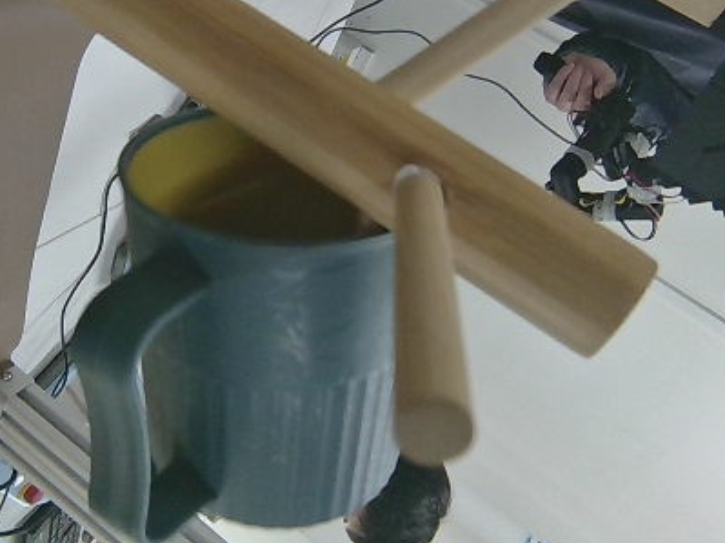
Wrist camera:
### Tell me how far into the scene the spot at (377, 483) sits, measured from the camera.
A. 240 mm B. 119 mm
A

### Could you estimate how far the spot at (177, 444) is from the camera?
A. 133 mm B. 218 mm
B

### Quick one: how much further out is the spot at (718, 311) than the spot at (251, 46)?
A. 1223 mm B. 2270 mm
B

